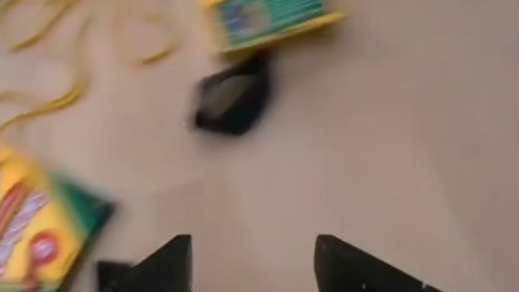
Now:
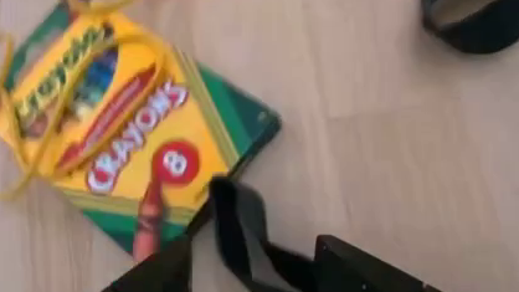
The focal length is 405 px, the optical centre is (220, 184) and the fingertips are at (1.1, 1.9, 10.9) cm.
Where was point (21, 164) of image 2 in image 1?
out of view
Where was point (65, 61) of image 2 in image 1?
out of view
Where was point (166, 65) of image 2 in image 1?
[31, 177]
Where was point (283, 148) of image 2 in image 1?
[119, 222]
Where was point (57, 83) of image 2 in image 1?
out of view
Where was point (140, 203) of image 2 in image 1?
[22, 281]
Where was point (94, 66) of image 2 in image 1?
out of view
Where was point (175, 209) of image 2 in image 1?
[47, 281]
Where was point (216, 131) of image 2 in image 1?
[70, 220]
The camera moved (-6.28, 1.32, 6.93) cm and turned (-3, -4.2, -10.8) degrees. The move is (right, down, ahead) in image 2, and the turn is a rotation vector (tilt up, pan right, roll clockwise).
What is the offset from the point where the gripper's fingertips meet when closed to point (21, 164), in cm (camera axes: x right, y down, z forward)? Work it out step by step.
Same point in image 1: out of view, so can't triangulate
Depth by eye ≈ 15.5 cm
Right of the camera = (x - centre x) · depth / focal length = (21 - 220) · 15.5 / 405 = -7.6 cm
Down from the camera = (y - centre y) · depth / focal length = (164 - 184) · 15.5 / 405 = -0.8 cm
Offset = (right, down, depth) - fingertips = (-7.6, -0.8, 15.5) - (1.1, 1.9, 10.9) = (-8.7, -2.7, 4.6) cm
Would the fingertips close on that exact spot? no
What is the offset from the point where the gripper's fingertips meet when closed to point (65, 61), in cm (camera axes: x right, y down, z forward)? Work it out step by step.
Same point in image 1: out of view, so can't triangulate
Depth by eye ≈ 16.6 cm
Right of the camera = (x - centre x) · depth / focal length = (65 - 220) · 16.6 / 405 = -6.4 cm
Down from the camera = (y - centre y) · depth / focal length = (61 - 184) · 16.6 / 405 = -5.0 cm
Offset = (right, down, depth) - fingertips = (-6.4, -5.0, 16.6) - (1.1, 1.9, 10.9) = (-7.5, -6.9, 5.7) cm
Would the fingertips close on that exact spot? no
